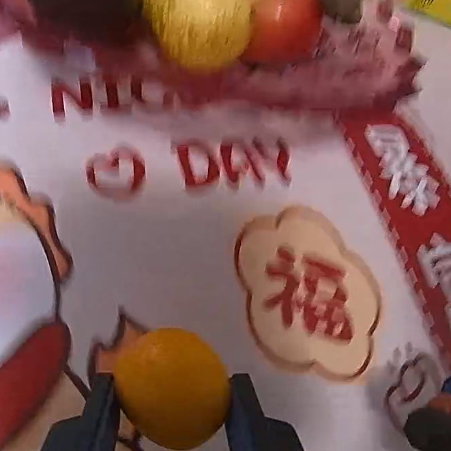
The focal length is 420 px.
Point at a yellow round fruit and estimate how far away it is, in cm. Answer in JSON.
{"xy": [195, 13], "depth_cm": 18.2}
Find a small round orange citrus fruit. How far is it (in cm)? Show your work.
Position in the image: (171, 388)
Endpoints: (130, 421), (217, 355)
Size in pixels = √((217 - 130)² + (421 - 355)²) = 109 px
Actual size ≈ 2.9 cm
Distance from the camera = focal length × actual size / size in pixels = 420 × 2.9 / 109 = 11.2 cm
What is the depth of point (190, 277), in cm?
18.8
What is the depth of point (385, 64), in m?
0.200
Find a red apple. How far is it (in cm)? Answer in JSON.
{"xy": [287, 17], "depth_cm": 20.6}
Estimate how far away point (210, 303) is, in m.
0.186
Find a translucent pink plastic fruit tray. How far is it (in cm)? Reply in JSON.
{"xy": [380, 57], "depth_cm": 20.8}
